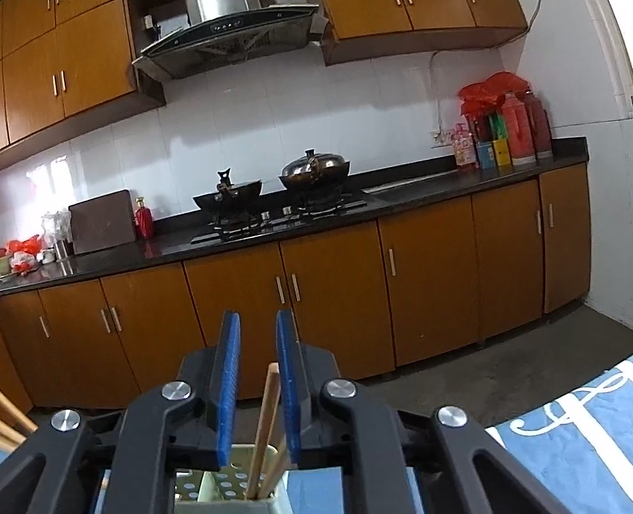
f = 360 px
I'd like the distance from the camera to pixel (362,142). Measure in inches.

Roughly 72.7 inches

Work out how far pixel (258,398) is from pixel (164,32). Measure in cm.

Roughly 197.3 centimeters

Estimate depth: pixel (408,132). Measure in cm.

Roughly 185.2 centimeters

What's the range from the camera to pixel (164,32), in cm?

Roughly 159.3 centimeters

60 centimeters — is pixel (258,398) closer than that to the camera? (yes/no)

No

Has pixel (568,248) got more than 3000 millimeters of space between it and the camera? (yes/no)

No

